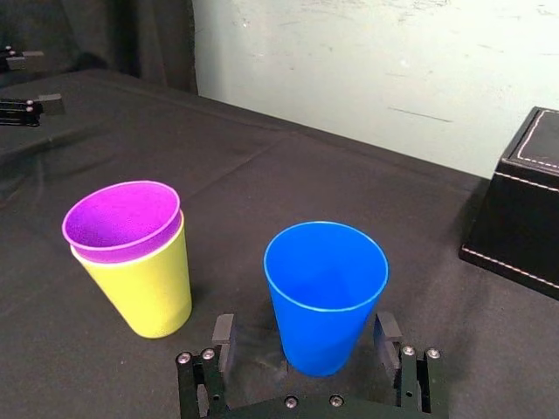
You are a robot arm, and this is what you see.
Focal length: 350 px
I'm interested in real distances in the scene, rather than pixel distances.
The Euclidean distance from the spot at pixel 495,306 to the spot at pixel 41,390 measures 12.2 inches.
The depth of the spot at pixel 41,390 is 8.2 inches.
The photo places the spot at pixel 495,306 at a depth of 9.9 inches.
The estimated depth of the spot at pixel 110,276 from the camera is 7.2 inches.
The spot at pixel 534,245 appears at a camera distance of 9.7 inches.
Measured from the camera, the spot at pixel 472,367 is 8.5 inches away.
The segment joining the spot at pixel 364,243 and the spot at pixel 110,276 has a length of 5.5 inches.
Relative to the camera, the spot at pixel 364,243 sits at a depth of 7.6 inches.
